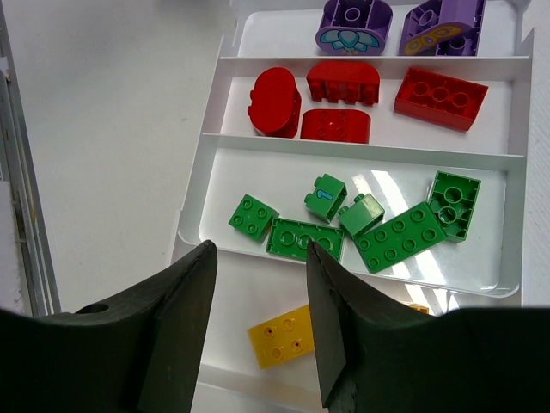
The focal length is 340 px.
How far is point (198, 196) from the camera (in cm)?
32.4
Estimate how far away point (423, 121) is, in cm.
29.3
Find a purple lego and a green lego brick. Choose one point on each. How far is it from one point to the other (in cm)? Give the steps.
Purple lego: pixel (354, 27), depth: about 29.2 cm
Green lego brick: pixel (415, 230), depth: about 24.9 cm
Gap in the image plane: about 17.7 cm
Depth gap = 29.2 - 24.9 = 4.3 cm
Distance = sqrt(gap in the image plane^2 + depth gap^2) = sqrt(17.7^2 + 4.3^2) = 18.2 cm
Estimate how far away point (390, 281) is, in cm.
27.4
